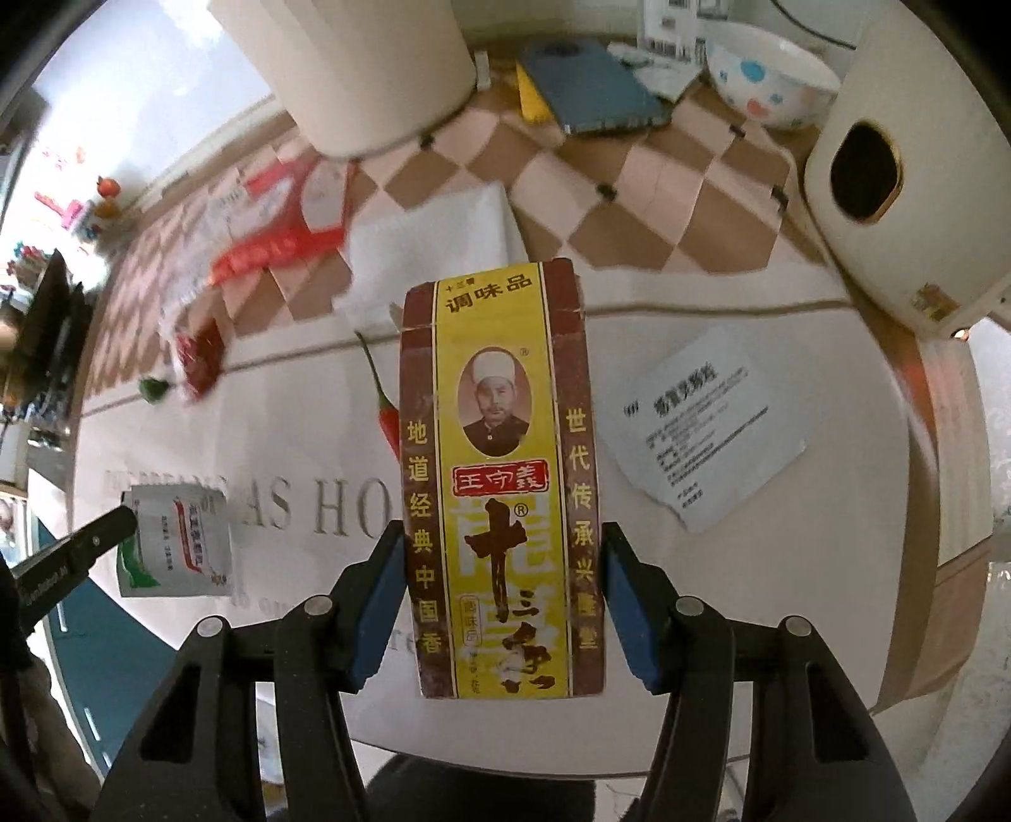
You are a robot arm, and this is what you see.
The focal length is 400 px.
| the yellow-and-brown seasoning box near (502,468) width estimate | 52 millimeters |
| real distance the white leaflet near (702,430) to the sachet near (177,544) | 264 millimeters |
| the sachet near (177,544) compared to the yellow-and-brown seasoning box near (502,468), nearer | The yellow-and-brown seasoning box |
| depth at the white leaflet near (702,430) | 150 millimeters |
